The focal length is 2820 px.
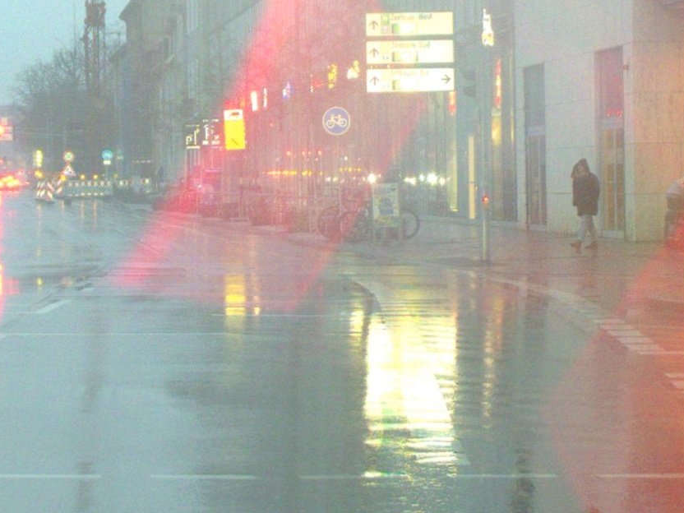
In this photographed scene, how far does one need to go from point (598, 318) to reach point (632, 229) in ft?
10.5

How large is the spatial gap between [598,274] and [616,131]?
357cm

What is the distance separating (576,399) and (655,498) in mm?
5720

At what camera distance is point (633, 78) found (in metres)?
56.7

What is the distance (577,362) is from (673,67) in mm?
8006

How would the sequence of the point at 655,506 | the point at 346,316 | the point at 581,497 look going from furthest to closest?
the point at 346,316 > the point at 581,497 > the point at 655,506

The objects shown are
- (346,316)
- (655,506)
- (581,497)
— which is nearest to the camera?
(655,506)

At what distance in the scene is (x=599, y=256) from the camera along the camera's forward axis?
187 feet

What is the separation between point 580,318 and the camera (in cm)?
5684

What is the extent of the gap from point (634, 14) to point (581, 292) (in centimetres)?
660

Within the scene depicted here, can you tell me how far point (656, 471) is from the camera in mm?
51542

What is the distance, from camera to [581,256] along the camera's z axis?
57017 millimetres

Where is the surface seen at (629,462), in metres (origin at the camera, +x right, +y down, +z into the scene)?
(5.71, 4.07, 56.65)

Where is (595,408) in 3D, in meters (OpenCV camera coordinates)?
(5.04, 3.00, 56.70)

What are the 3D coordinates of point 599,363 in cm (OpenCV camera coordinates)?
(515, 213, 5684)

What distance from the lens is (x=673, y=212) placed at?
51.3 metres

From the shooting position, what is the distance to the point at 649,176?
56.7 m

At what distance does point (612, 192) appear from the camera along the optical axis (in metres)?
49.3

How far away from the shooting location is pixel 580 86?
58543mm

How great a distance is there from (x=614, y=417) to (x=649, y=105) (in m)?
6.22

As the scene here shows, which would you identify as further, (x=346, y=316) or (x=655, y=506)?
(x=346, y=316)
